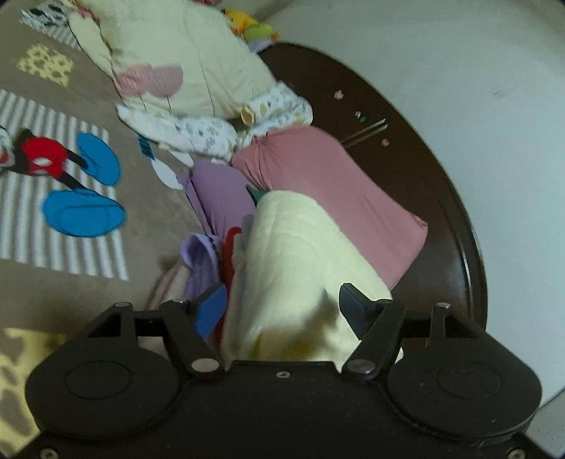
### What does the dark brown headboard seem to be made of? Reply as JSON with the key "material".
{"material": "wood"}

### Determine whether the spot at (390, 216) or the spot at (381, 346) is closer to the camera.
The spot at (381, 346), I think.

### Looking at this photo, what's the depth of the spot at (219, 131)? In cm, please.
67.3 centimeters, roughly.

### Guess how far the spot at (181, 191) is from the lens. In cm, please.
49.3 centimeters from the camera.

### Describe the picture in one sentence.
A black gripper is over a bed with a cartoon-print sheet, pillows and a pile of soft fabric items beside a dark, curved headboard.

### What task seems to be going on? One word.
Tidying

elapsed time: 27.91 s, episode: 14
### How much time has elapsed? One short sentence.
The elapsed time is 27.91 s.

